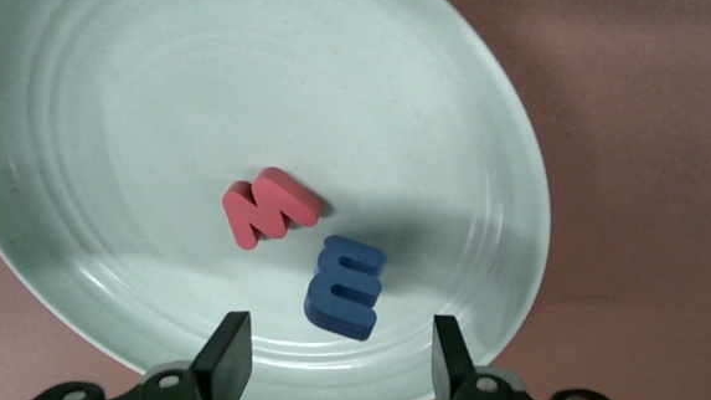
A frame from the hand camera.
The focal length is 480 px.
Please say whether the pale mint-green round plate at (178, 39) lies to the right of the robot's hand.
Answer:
No
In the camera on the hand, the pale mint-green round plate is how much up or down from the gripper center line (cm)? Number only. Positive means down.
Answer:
-10.4
